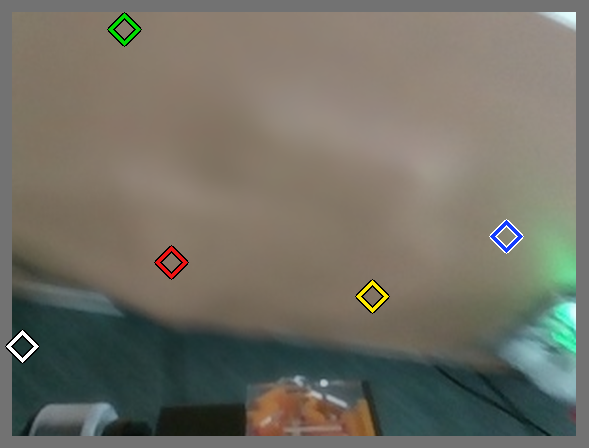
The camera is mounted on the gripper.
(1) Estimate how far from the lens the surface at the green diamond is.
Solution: Roughly 53.6 centimetres from the viewpoint.
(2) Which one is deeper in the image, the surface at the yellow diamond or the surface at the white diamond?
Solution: I think the surface at the yellow diamond.
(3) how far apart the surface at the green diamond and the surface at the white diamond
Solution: They're about 41.0 centimetres apart.
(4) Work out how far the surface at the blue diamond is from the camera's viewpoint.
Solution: I'd estimate 84.3 centimetres.
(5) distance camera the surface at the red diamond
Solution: 80.0 centimetres, roughly.
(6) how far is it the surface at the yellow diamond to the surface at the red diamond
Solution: roughly 26.6 centimetres
